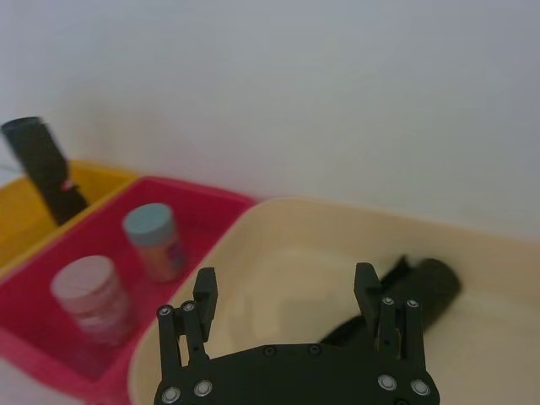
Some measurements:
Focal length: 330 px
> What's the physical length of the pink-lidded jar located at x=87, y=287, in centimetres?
The true length of the pink-lidded jar located at x=87, y=287, not its pixel size, is 8.6 cm.
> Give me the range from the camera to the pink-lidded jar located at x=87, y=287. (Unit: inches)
In camera coordinates, the pink-lidded jar located at x=87, y=287 has a depth of 11.0 in.
